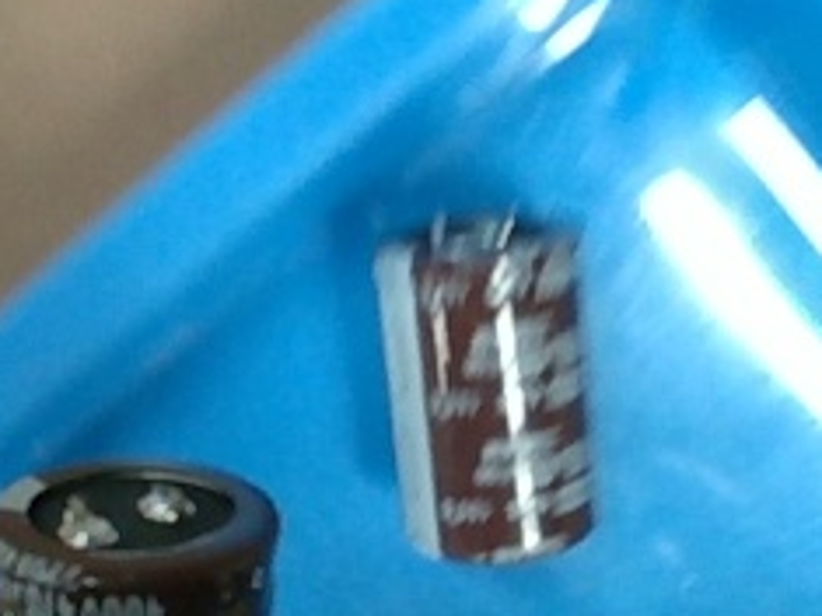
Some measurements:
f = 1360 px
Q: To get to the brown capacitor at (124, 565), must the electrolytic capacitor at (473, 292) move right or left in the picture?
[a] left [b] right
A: a
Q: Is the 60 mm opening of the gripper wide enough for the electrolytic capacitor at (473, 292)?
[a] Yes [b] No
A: a
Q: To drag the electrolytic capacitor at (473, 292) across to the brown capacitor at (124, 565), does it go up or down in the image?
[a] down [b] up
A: a
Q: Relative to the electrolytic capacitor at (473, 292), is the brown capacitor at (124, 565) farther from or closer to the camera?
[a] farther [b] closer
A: b
